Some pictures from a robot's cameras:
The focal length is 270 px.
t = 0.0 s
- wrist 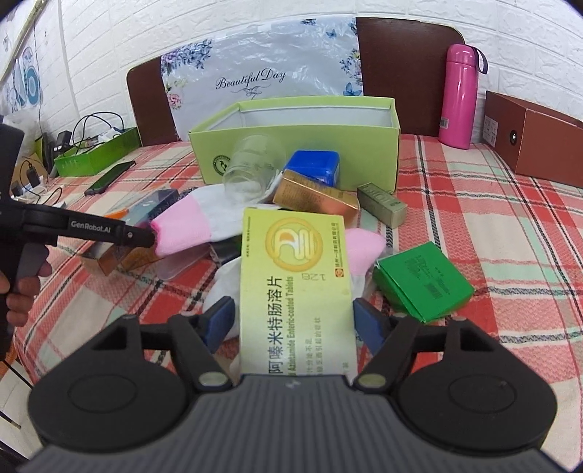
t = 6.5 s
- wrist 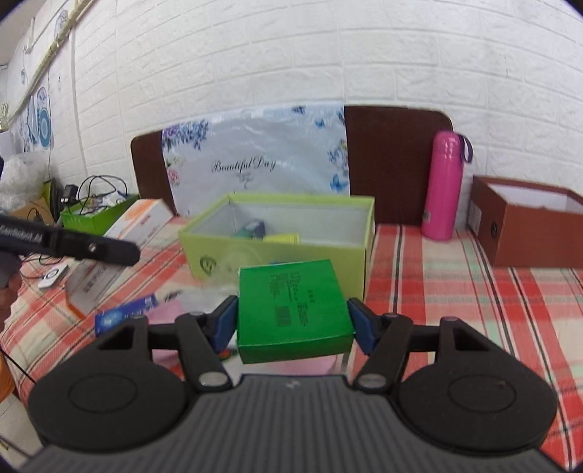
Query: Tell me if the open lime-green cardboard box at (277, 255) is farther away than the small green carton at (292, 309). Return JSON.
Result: {"result": true}
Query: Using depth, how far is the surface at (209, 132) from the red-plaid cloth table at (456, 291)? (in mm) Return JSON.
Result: {"result_mm": 601}
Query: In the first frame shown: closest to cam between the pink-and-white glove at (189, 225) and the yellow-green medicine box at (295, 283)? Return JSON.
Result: {"result": "yellow-green medicine box"}
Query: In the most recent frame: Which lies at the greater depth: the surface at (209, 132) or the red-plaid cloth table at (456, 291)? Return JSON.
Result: {"result": "surface at (209, 132)"}
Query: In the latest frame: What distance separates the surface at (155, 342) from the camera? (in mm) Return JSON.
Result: {"result_mm": 79}
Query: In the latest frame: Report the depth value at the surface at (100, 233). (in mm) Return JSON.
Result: {"result_mm": 652}
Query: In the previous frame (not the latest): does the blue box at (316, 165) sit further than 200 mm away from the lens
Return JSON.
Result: {"result": true}
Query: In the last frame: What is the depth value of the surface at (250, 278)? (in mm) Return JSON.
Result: {"result_mm": 144}
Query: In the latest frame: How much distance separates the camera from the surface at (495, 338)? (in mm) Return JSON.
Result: {"result_mm": 241}
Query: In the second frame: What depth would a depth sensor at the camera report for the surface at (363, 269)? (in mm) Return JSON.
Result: {"result_mm": 318}
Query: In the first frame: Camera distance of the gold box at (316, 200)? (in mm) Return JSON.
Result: {"result_mm": 262}
